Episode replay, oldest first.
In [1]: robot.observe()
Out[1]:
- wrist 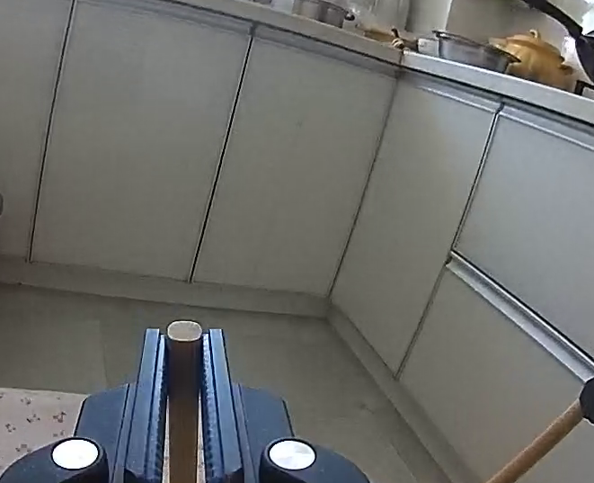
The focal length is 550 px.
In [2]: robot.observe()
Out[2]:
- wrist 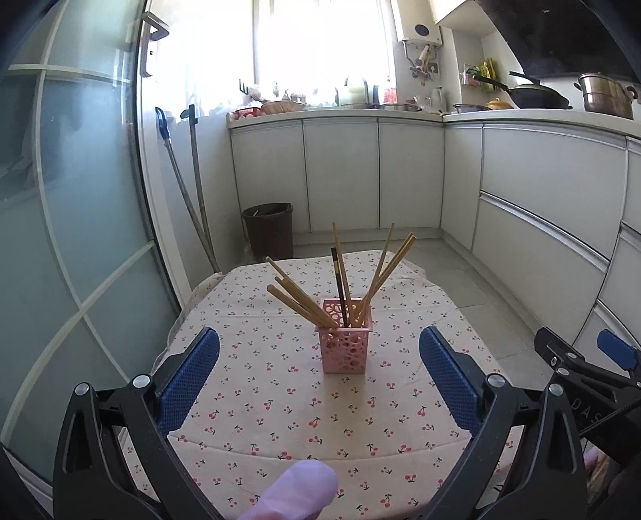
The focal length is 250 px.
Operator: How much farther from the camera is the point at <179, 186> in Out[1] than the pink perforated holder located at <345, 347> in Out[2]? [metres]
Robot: 0.9 meters
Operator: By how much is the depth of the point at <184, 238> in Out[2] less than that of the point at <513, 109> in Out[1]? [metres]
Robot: 0.3 meters
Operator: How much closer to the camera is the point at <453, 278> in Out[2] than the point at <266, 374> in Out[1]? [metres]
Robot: 0.2 meters
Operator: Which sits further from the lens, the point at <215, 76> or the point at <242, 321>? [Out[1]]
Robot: the point at <242, 321>
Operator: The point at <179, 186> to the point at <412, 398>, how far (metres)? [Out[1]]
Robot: about 0.7 meters
